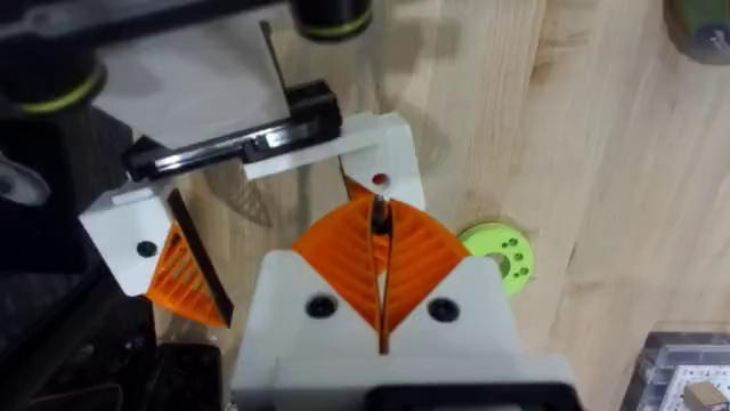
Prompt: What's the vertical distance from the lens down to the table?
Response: It's 388mm up.

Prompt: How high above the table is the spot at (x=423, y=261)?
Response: It's 273mm up.

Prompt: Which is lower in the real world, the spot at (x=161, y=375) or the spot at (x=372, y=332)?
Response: The spot at (x=161, y=375) is lower.

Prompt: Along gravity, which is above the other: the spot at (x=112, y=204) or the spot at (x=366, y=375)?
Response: It's the spot at (x=366, y=375).

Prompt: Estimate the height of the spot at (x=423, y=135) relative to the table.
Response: It's 0mm up.

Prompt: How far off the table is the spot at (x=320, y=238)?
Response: It's 262mm up.

